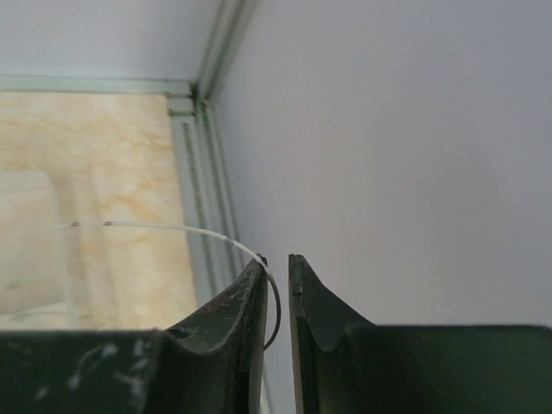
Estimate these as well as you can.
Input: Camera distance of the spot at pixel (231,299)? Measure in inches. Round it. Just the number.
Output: 4
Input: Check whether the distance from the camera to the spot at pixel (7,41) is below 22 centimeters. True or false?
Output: false
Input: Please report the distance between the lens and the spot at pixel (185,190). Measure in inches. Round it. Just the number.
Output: 20
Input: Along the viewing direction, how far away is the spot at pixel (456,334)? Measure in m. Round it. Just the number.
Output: 0.03
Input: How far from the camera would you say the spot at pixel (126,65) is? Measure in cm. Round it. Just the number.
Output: 52
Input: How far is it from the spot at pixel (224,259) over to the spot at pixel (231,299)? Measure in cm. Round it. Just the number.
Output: 44
